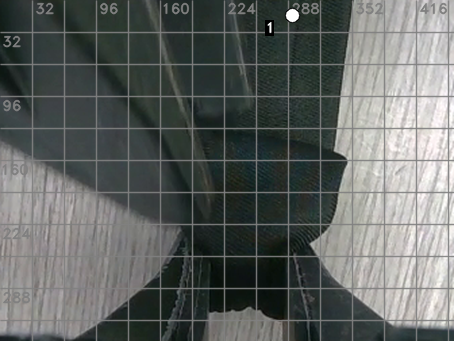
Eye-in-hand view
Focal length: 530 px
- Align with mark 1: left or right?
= right
